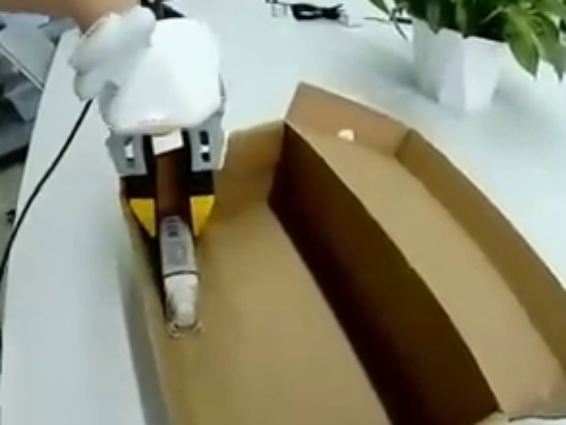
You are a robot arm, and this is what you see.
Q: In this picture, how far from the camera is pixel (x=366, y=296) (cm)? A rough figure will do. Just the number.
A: 29
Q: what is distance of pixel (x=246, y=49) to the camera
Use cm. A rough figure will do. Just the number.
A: 81
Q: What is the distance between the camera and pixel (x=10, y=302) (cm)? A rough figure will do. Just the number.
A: 33
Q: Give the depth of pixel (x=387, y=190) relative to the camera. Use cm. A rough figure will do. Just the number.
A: 35
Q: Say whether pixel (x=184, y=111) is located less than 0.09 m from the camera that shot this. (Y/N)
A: N
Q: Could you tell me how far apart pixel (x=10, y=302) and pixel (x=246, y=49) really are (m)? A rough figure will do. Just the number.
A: 0.67
